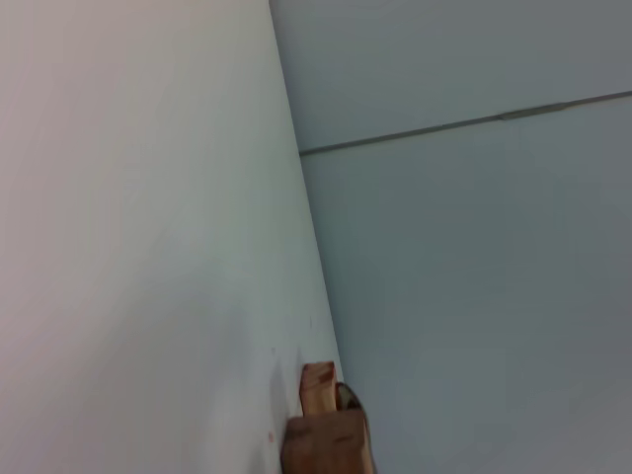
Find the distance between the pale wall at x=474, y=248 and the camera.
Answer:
20.4 inches.
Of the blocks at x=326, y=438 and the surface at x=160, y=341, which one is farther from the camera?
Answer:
The blocks at x=326, y=438.
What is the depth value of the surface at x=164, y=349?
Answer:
4.8 inches.
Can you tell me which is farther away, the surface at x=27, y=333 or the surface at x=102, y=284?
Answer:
The surface at x=102, y=284.
